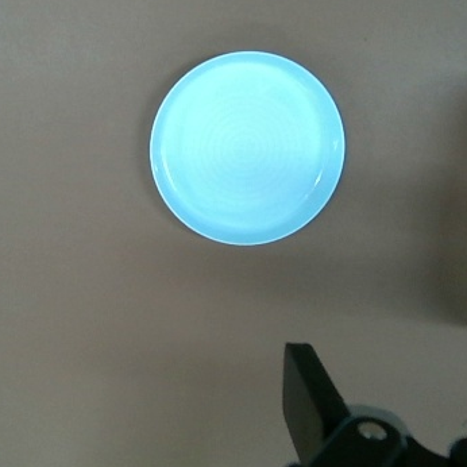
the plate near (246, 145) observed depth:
510 mm
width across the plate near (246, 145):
186 mm
